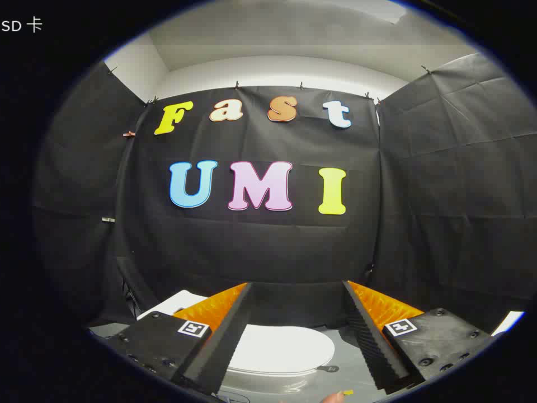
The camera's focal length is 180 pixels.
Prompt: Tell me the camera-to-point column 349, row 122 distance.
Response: The depth is 102.0 centimeters.

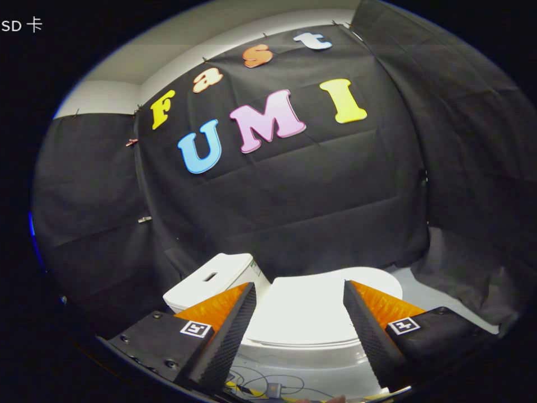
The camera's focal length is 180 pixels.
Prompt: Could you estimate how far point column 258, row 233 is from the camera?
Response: Close to 102.8 centimeters.

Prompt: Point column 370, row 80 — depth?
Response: Roughly 64.3 centimeters.

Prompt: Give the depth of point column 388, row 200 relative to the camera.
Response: I'd say 78.6 centimeters.

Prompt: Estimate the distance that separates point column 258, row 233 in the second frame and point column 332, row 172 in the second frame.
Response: About 55.9 centimeters apart.

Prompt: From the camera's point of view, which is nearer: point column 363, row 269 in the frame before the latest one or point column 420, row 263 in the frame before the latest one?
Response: It's point column 420, row 263 in the frame before the latest one.

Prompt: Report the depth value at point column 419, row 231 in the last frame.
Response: Its depth is about 78.9 centimeters.

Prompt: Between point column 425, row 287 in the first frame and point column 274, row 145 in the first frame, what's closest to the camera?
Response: Going with point column 425, row 287 in the first frame.

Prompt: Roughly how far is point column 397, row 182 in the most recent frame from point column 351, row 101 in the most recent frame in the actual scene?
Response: roughly 54.9 centimeters

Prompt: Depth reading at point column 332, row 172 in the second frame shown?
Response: I'd estimate 83.8 centimeters.

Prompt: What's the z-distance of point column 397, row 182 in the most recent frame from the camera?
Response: Its depth is about 74.9 centimeters.

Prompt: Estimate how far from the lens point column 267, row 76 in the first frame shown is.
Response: About 113.8 centimeters.

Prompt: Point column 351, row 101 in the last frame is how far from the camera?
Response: Maybe 71.6 centimeters.

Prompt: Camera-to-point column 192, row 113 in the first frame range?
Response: Somewhere near 111.9 centimeters.

